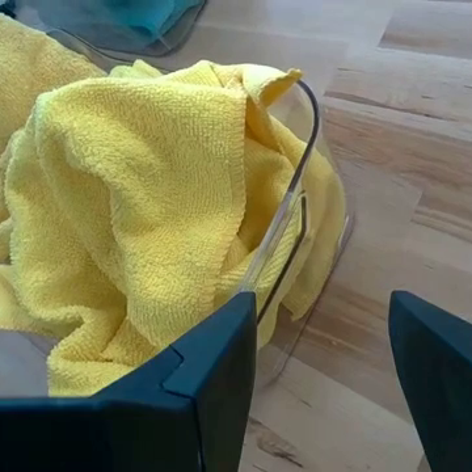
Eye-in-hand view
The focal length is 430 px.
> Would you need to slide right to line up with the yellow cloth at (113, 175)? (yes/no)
no
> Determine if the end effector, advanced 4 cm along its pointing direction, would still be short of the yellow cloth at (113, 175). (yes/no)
yes
